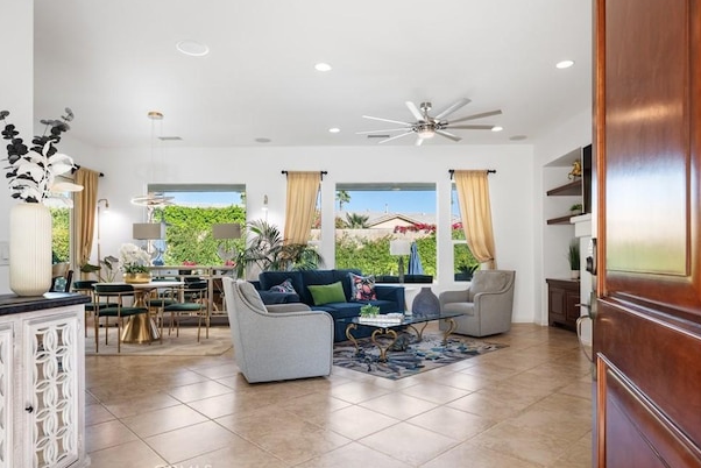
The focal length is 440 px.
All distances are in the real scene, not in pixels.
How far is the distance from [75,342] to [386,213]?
6.37 meters

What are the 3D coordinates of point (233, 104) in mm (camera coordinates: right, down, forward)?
(-1485, -1646, 5529)

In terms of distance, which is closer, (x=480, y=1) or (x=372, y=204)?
(x=480, y=1)

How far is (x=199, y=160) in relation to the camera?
7.84 metres

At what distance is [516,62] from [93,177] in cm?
687

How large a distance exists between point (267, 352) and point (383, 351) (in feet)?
4.91

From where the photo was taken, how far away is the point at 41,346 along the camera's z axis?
194cm

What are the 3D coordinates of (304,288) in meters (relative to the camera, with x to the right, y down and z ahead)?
(-0.67, 0.78, 6.33)

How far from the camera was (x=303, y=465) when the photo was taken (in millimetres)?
2423

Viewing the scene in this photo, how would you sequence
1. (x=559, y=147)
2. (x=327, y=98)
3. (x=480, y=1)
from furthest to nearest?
(x=559, y=147)
(x=327, y=98)
(x=480, y=1)

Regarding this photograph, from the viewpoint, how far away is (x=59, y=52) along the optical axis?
13.1 feet

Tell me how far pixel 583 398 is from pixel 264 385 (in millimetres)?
2672

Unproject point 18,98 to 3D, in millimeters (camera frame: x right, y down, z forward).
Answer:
(-1822, -743, 2367)

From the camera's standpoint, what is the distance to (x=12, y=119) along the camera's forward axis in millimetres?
2334

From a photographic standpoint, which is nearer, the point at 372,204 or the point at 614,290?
the point at 614,290

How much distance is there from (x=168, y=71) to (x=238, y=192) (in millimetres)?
3576

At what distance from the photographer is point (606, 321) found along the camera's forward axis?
1.19 metres

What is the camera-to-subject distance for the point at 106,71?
4447mm

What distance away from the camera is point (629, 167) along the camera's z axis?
3.28ft

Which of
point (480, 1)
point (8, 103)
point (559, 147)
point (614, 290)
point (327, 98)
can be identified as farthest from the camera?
point (559, 147)

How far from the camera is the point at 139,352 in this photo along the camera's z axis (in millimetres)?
5220

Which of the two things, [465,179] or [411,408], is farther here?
[465,179]

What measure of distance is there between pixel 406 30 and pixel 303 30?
2.84 feet
